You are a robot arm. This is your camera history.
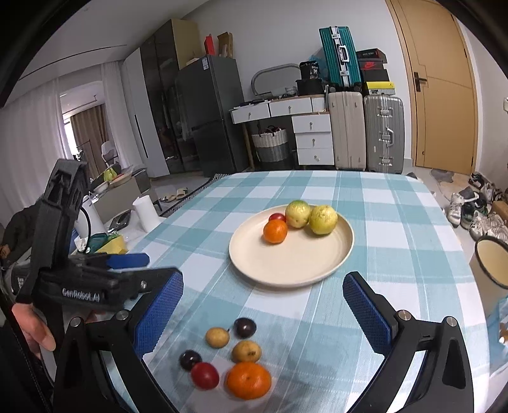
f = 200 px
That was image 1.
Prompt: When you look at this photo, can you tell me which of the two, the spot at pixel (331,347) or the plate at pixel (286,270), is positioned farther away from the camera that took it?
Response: plate at pixel (286,270)

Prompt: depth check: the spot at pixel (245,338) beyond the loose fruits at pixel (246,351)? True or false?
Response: True

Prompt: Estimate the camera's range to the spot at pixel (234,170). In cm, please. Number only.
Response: 209.7

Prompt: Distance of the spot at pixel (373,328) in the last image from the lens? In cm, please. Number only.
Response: 6.9

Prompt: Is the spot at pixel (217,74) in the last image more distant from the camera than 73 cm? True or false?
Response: True

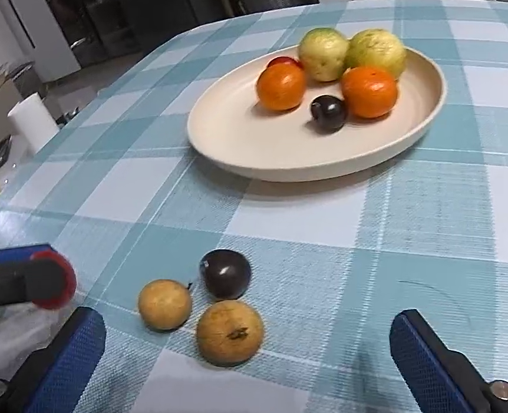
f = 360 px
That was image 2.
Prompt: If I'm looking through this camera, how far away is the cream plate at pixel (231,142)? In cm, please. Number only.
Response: 27.4

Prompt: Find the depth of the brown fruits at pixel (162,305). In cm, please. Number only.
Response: 16.0

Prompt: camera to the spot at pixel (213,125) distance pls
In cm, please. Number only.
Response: 28.6

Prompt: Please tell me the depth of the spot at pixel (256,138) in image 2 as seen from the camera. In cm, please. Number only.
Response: 27.0

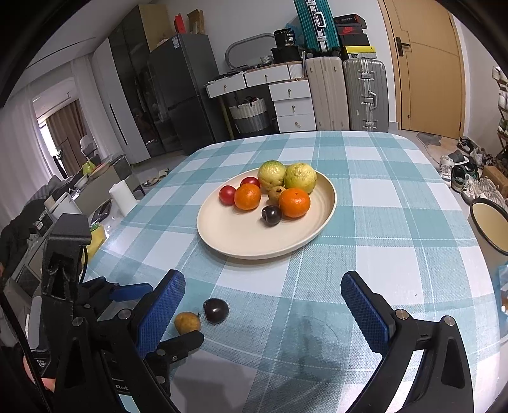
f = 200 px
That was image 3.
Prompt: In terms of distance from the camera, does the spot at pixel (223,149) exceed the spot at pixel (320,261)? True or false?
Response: True

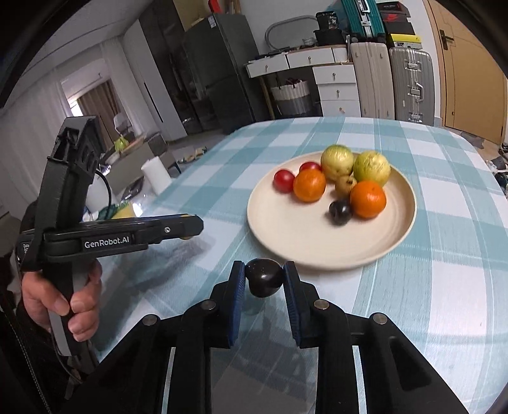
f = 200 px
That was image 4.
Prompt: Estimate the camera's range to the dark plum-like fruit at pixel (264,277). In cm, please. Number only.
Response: 11.4

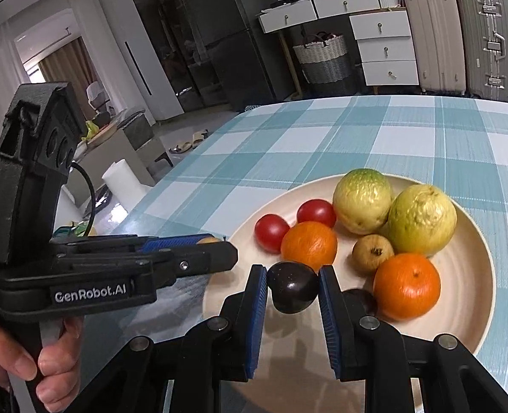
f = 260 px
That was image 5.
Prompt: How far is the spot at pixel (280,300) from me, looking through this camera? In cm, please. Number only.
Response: 11.4

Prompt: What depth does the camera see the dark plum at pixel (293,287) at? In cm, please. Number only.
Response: 11.2

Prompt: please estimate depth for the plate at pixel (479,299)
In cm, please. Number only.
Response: 10.1

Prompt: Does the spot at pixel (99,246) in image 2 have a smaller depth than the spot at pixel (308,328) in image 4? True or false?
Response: False

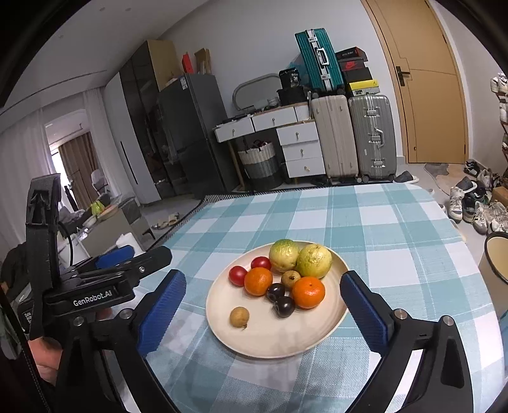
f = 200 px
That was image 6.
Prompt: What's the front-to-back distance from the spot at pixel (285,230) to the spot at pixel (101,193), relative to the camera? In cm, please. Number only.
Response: 258.0

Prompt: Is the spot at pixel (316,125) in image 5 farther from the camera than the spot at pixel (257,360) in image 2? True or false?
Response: True

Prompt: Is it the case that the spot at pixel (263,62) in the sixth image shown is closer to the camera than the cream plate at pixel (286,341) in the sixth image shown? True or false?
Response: False

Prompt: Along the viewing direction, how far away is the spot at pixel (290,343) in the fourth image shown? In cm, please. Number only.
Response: 13.3

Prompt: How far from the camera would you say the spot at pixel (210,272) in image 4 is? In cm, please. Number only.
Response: 20.9

